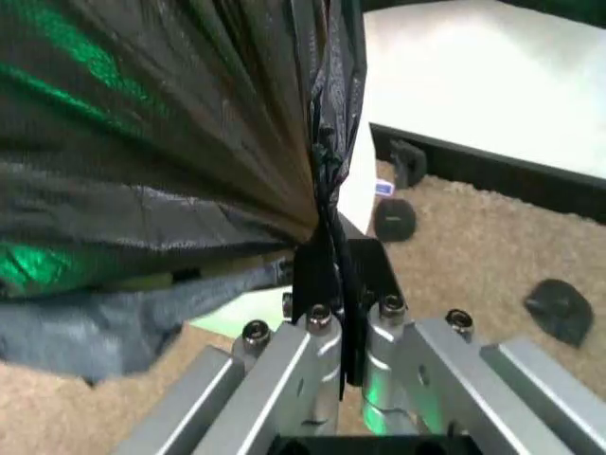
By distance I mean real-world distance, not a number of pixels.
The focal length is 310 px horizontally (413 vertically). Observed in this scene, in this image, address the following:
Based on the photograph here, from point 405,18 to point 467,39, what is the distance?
7.4 cm

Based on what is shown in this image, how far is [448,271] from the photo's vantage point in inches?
15.94

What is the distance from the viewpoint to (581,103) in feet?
1.103

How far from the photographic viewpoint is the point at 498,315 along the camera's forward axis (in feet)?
1.199

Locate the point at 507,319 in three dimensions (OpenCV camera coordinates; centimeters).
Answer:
(24.9, 8.1, 36.1)

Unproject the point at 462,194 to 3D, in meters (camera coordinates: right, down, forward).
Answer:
(0.246, -0.039, 0.458)

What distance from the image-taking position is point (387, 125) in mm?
493

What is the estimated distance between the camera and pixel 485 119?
0.403m

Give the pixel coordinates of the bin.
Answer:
[358, 181]

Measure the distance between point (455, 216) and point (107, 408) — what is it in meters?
0.523

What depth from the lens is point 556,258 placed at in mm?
383

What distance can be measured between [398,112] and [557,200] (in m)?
0.229

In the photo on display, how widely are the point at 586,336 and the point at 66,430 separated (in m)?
0.642

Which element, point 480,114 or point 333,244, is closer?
point 333,244

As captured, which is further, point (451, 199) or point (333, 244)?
point (451, 199)

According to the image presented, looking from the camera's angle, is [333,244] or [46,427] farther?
[46,427]

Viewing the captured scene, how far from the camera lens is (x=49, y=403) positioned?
0.431 metres

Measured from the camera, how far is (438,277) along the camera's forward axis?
403 mm
